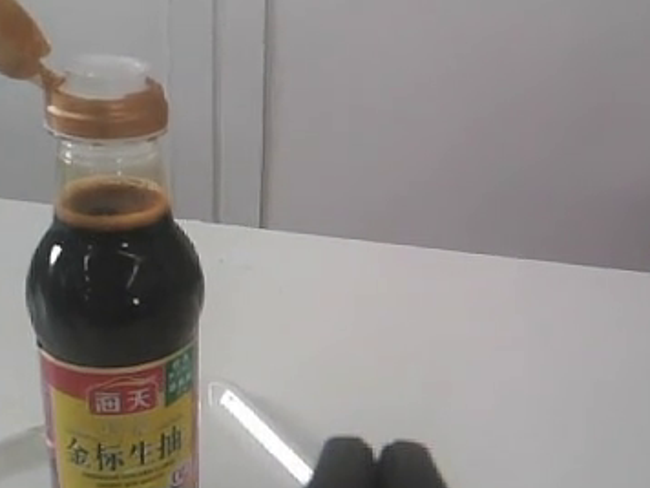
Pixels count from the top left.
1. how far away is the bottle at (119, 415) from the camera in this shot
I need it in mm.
Approximately 351 mm.
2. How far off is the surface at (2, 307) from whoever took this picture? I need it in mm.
Approximately 646 mm.
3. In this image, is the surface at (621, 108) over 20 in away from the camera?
Yes.
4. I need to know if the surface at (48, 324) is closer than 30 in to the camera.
Yes.
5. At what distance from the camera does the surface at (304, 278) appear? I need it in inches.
Approximately 27.6 in.
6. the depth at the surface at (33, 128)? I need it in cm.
Approximately 121.1 cm.
